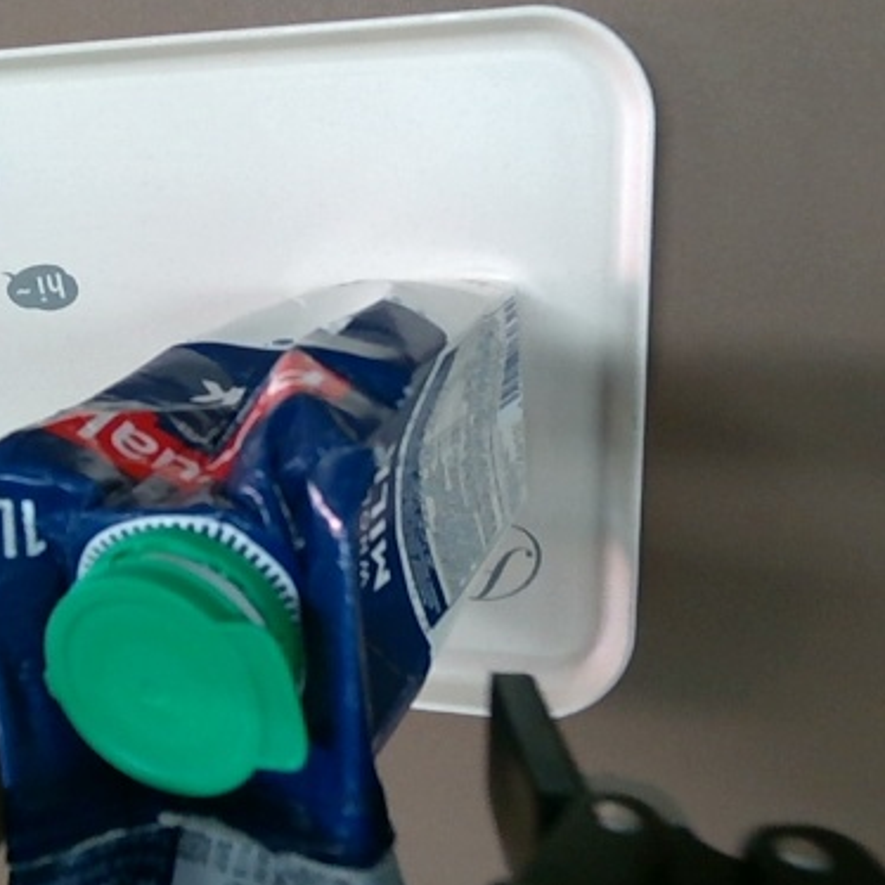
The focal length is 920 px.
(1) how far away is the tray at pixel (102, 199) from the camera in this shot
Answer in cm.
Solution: That's 30.9 centimeters.
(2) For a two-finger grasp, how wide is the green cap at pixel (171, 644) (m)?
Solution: Around 0.031 meters across.
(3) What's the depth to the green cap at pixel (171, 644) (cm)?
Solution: The depth is 10.2 centimeters.
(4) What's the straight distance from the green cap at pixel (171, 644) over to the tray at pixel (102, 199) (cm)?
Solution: Around 23.3 centimeters.
